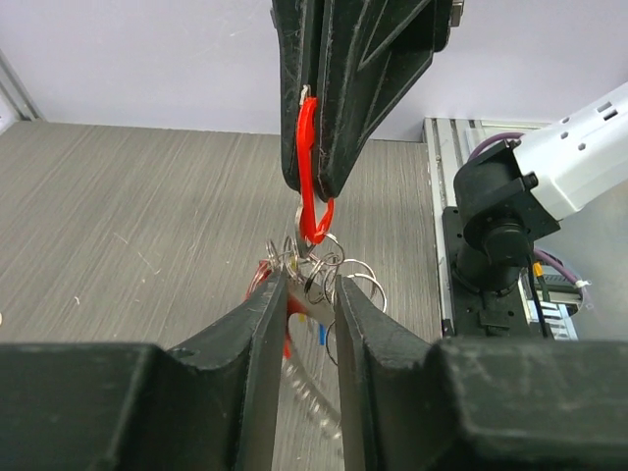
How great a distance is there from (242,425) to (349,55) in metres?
0.094

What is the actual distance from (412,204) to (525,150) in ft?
0.672

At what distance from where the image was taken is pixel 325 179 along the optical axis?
0.114 metres

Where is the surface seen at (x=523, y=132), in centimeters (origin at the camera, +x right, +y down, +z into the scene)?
(32.7, -16.3, 59.6)

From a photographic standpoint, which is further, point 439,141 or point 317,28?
point 439,141

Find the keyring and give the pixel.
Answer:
(306, 167)

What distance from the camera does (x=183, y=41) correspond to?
1.922 feet

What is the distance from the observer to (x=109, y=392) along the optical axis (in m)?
0.032

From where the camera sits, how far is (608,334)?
0.375 metres

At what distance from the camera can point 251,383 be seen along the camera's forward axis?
66 millimetres

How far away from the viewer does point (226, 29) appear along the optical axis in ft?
1.854

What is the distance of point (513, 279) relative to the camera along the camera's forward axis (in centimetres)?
38.1

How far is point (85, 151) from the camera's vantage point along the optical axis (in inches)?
23.77

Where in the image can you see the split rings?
[365,286]

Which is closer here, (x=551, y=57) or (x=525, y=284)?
(x=525, y=284)

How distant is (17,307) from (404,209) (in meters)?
0.466

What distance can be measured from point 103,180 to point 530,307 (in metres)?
0.578

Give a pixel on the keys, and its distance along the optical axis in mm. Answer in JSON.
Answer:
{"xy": [306, 304], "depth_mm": 145}

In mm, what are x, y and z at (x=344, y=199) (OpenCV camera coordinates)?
(41, -50, 514)
